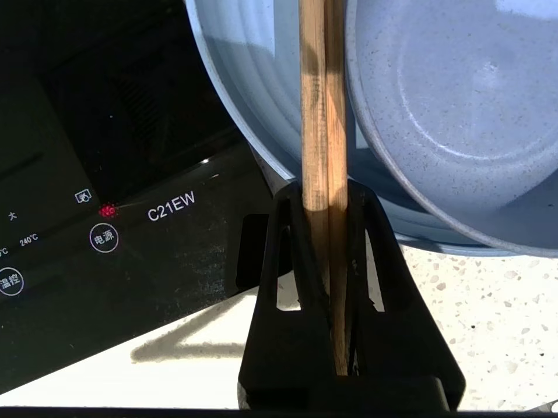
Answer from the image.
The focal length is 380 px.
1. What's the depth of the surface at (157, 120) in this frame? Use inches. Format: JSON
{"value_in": 6.0}
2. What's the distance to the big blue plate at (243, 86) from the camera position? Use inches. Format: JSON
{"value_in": 5.3}
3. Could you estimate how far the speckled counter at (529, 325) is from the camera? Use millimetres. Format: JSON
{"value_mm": 151}
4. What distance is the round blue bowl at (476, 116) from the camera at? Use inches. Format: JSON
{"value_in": 5.4}
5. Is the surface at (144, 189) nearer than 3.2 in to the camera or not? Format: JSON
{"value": false}
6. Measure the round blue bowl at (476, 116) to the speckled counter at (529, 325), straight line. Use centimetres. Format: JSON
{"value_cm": 8.9}
